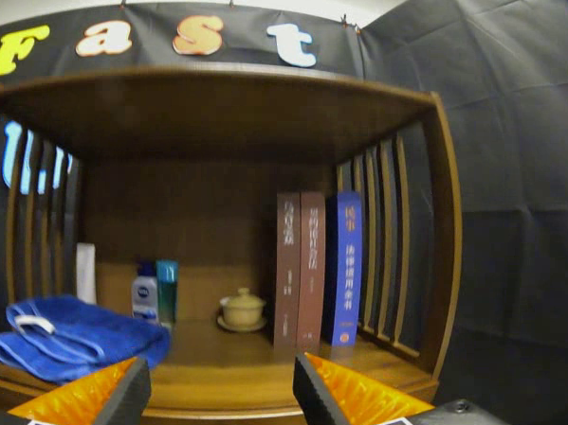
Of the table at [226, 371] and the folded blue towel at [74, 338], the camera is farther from the table.
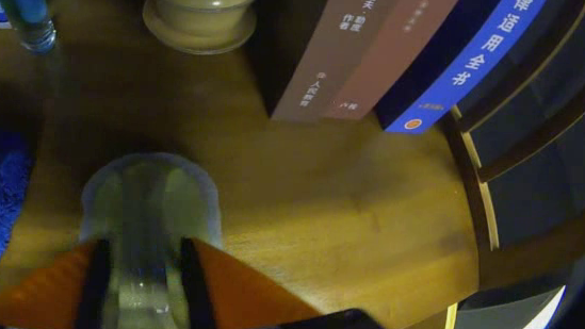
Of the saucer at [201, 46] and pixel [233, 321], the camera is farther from the saucer at [201, 46].
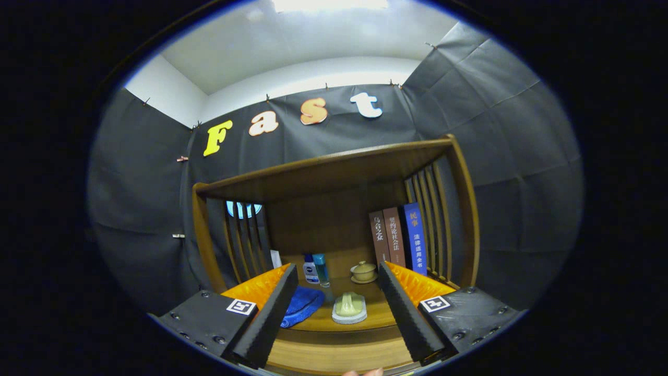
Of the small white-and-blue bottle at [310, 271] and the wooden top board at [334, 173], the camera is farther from the small white-and-blue bottle.
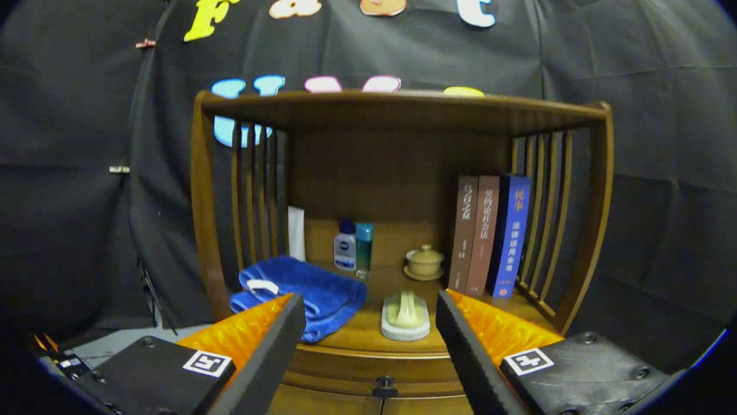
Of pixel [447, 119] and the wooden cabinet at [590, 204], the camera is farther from pixel [447, 119].
